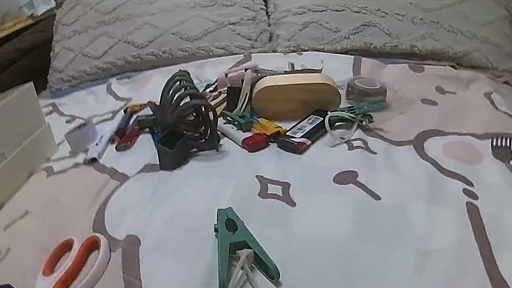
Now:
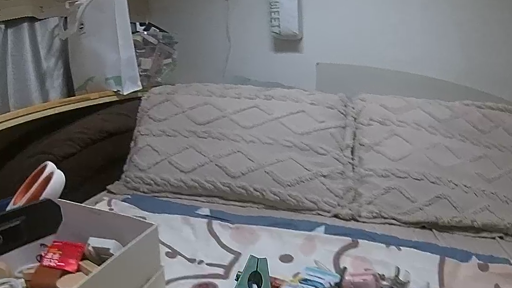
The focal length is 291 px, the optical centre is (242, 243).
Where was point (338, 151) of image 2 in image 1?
[247, 1]
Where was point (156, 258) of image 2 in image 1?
[38, 116]
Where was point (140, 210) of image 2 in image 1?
[52, 99]
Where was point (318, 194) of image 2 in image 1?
[228, 40]
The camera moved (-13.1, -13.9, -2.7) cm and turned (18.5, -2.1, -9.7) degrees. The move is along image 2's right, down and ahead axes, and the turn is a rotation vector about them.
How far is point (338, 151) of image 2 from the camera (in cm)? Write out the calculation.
Match in image 1: (247, 1)
Lens distortion: too large to triangulate
Depth by eye ≈ 69.9 cm
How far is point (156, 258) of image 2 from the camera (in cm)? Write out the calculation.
Match in image 1: (38, 116)
Lens distortion: too large to triangulate
Depth by eye ≈ 38.8 cm
